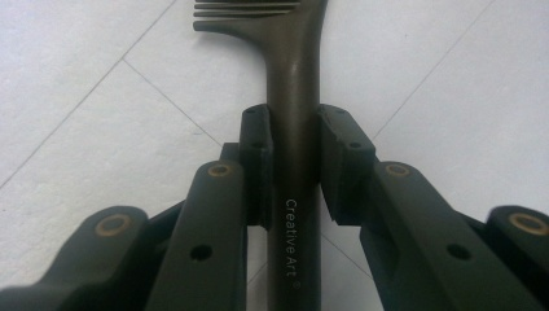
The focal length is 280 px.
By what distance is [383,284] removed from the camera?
72mm

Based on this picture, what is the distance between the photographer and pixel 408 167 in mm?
80

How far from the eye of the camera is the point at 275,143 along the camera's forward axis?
3.68 inches

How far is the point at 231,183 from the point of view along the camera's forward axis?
7.3 cm

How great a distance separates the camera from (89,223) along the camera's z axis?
2.47 inches

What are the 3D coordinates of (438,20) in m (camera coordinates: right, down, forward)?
(0.067, -0.056, 0.115)

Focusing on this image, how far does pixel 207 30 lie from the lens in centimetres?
10.1

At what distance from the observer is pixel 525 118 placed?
0.390 ft

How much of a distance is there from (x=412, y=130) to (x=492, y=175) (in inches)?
1.61

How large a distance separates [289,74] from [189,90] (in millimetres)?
41

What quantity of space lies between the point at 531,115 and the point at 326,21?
0.096 metres

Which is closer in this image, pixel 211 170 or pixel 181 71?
pixel 211 170

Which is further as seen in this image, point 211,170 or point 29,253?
point 29,253

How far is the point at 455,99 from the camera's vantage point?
0.116 m

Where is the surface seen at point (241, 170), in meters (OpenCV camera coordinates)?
(-0.009, 0.004, 0.078)

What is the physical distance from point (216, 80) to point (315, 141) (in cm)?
4.6

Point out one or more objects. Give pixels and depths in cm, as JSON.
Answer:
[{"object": "comb", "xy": [294, 130], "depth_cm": 9.1}]

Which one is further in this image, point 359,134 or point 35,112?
point 35,112
